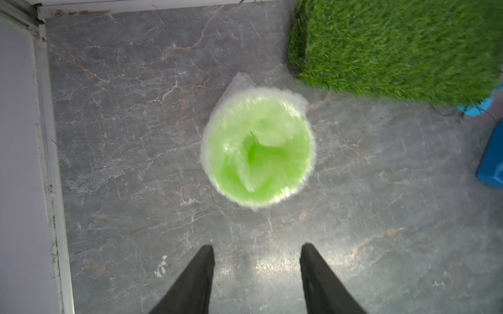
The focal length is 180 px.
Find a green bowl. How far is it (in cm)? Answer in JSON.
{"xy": [249, 164], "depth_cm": 16.3}
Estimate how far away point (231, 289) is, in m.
0.312
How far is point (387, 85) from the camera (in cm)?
28.4
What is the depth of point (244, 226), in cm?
31.2
